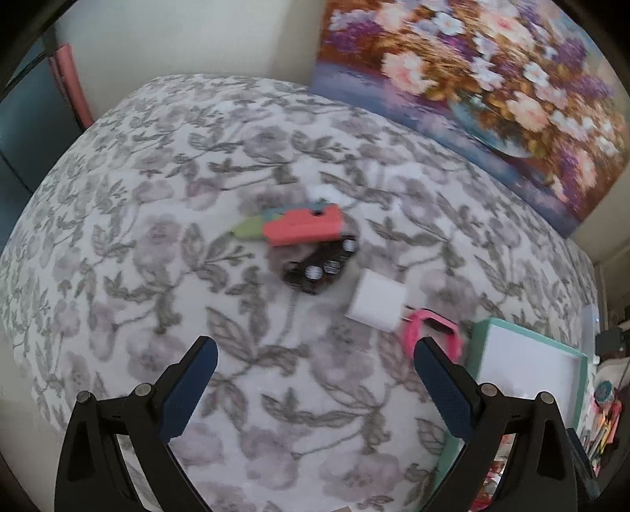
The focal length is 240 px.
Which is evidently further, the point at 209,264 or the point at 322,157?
the point at 322,157

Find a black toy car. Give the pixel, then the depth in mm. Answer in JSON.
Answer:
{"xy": [321, 266], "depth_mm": 184}

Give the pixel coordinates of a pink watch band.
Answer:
[431, 335]

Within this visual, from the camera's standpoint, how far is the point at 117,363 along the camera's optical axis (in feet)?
0.532

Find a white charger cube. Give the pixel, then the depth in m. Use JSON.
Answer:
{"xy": [377, 305], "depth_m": 0.183}

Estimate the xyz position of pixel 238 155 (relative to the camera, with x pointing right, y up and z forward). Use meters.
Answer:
(-0.094, 0.144, 0.267)

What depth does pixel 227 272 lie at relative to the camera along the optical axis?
209mm

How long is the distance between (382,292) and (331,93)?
1.148ft

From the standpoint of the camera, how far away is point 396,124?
0.324 meters

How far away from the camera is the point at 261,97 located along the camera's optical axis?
0.329 m

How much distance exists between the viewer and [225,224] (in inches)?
8.93

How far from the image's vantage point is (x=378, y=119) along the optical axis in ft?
1.064

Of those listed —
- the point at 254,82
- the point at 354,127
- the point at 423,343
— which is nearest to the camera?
the point at 423,343

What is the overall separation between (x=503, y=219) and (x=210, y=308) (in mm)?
393

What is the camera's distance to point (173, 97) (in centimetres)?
33.4

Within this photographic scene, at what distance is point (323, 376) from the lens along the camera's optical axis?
18.2cm

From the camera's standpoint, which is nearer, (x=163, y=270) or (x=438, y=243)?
(x=163, y=270)

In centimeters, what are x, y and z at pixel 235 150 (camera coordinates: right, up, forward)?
(-10.0, 15.3, 27.0)

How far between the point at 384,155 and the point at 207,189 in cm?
22.6

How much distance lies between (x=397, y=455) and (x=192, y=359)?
0.627 feet
